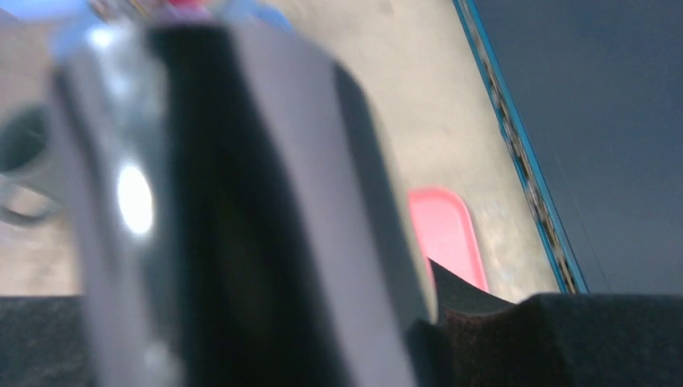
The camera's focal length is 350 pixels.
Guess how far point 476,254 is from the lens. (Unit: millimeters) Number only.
328

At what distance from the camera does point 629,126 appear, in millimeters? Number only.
314

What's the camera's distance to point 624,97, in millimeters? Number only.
322

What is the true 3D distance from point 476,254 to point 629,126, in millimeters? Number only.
179

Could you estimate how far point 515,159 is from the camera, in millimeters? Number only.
353

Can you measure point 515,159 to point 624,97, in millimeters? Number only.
108

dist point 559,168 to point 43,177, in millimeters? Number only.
503

